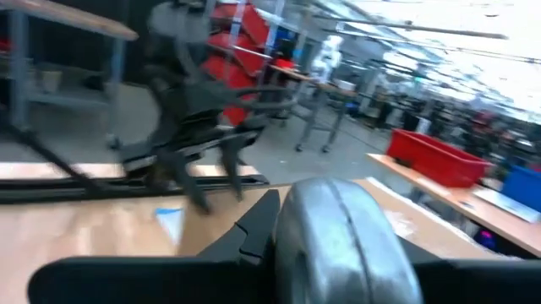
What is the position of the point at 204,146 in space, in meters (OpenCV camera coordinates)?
(-0.084, -0.009, 0.340)

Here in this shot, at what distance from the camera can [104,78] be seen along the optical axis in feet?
8.775

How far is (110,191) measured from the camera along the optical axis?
0.662 metres

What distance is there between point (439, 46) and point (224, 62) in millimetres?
4471

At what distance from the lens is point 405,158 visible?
1948 mm

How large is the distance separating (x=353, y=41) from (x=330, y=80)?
259.4 cm

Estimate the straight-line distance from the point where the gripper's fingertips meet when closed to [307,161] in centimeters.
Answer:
348.2

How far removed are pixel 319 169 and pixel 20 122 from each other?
2.880 m

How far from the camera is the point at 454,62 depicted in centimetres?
511.8

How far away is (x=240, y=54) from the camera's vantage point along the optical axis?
2968 mm

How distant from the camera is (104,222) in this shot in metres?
0.593

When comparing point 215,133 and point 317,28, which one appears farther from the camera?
point 317,28

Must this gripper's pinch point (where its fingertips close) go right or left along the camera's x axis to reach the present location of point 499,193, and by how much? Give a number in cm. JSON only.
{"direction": "right", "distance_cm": 153.5}

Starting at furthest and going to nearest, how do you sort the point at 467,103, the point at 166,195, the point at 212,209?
the point at 467,103
the point at 166,195
the point at 212,209

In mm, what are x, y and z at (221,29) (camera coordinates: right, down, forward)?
(-633, -1554, 3395)

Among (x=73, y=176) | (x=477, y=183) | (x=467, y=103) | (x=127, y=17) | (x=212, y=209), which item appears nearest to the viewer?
(x=212, y=209)

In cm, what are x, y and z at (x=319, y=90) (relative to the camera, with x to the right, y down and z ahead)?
(64.6, -84.7, 367.7)

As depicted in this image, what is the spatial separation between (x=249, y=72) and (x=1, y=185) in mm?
2755

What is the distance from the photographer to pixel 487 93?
476.5 cm

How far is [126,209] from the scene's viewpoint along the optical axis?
25.68 inches

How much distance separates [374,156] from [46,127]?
8.683ft

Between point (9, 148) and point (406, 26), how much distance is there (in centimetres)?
622.2

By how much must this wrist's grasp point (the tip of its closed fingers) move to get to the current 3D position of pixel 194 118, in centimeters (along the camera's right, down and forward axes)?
(-10.1, -6.0, 21.4)

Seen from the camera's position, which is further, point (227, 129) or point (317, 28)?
point (317, 28)

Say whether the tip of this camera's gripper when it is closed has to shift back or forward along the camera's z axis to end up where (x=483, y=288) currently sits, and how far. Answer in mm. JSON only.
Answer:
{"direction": "back", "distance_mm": 74}

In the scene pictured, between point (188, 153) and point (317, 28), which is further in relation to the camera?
point (317, 28)

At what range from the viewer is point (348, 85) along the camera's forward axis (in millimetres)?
3924
